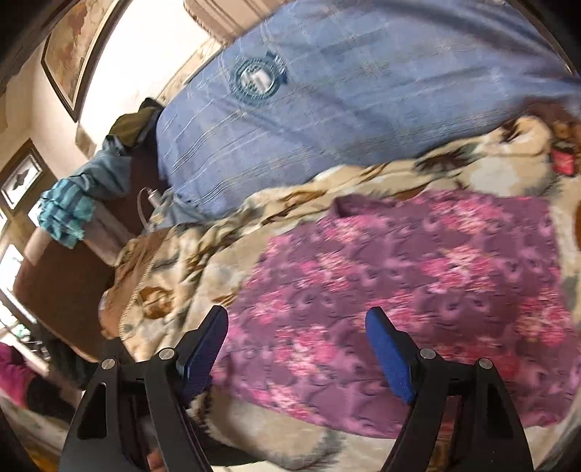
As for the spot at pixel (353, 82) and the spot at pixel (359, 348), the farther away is the spot at pixel (353, 82).
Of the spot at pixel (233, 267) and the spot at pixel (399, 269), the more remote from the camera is the spot at pixel (233, 267).
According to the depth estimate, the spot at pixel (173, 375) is 62 mm from the camera.
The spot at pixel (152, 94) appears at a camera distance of 695 mm.
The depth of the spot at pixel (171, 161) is 617 mm.
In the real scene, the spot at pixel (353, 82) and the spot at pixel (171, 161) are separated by 594 mm, point to point.
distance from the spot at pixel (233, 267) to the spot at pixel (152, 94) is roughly 963 mm
